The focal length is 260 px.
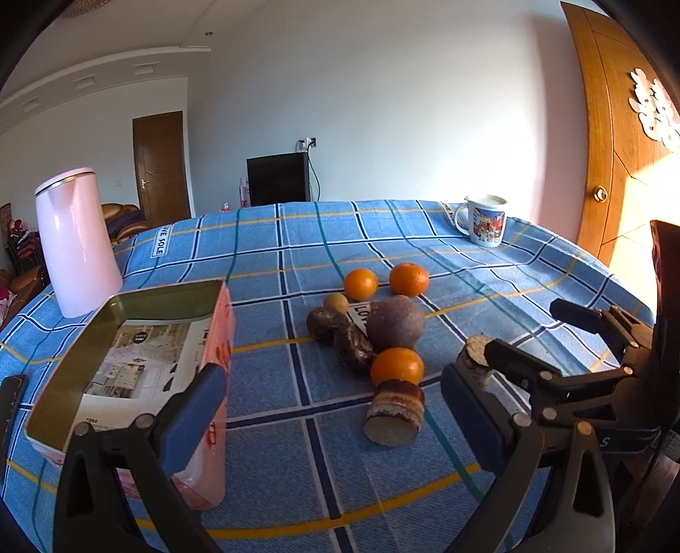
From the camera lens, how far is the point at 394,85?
1.081 meters

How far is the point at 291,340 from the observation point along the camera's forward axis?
0.751 ft

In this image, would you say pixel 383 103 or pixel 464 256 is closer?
pixel 464 256

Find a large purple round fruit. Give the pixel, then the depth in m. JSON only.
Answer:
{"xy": [395, 321], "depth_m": 0.190}

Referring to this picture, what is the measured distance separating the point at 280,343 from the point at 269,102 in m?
2.335

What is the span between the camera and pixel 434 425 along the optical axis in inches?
5.76

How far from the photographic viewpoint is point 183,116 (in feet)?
10.050

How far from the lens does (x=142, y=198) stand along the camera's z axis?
122.86 inches

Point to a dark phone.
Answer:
[9, 404]

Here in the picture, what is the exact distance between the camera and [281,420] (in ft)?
0.507

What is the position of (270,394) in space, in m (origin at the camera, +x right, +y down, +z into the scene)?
(-0.045, 0.075, 0.174)

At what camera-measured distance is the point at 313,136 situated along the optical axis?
63.93 inches

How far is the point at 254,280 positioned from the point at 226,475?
0.842ft

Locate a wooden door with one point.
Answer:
(616,141)

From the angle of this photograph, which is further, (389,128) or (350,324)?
(389,128)

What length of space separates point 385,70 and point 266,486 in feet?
5.552

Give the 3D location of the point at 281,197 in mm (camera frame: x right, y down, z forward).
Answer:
(-376, -695, 1820)

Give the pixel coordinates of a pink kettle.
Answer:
(77,243)

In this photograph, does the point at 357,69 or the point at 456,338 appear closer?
the point at 456,338

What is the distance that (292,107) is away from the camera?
1.636m

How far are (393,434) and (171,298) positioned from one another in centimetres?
24.2

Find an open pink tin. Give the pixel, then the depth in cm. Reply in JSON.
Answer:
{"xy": [132, 357], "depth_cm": 19.4}
